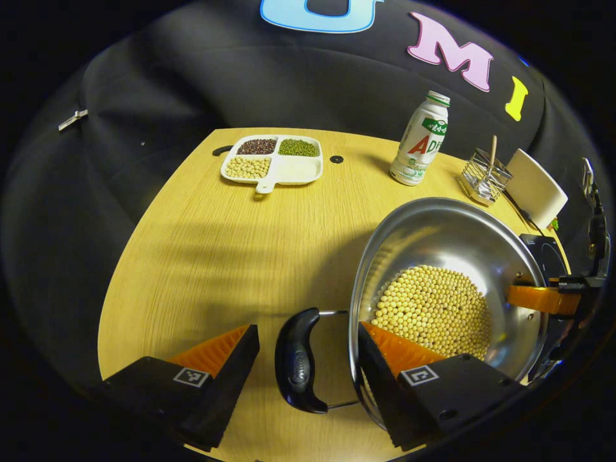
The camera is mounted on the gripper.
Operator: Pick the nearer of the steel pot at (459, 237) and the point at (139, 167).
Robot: The steel pot at (459, 237).
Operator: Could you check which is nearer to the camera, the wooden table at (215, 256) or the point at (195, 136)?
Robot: The wooden table at (215, 256).
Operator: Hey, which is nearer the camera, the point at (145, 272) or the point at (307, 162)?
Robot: The point at (145, 272).
